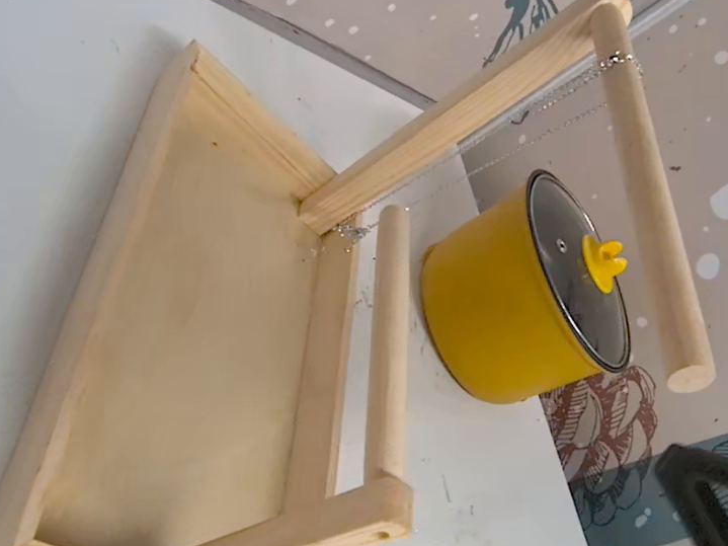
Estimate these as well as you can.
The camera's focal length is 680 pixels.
(1) If I'm looking through this camera, how far away is the yellow pot at x=519, y=277 in centimeters? Answer in JSON.
Solution: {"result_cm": 52.1}
(2) Tell me how wide the yellow pot at x=519, y=277 is. I need it in centimeters. Answer in JSON.
Solution: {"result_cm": 17.0}
